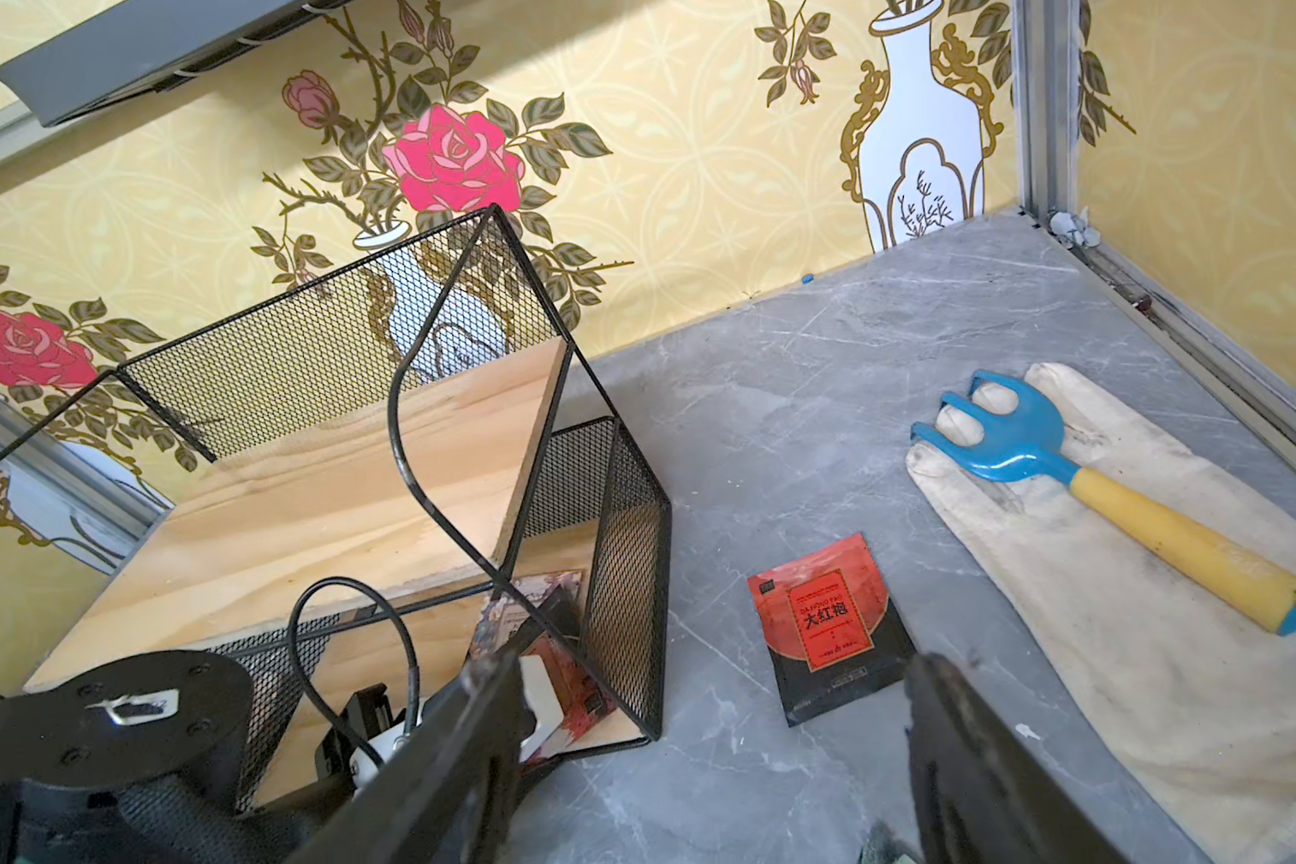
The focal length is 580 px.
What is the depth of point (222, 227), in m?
0.584
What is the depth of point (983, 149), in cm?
59.3
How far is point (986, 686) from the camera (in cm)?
29.4
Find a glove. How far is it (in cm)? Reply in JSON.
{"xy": [1107, 667], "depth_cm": 28.0}
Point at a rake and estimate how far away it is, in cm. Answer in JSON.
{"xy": [1178, 540], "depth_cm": 28.8}
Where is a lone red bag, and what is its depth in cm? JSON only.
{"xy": [833, 631], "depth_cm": 33.5}
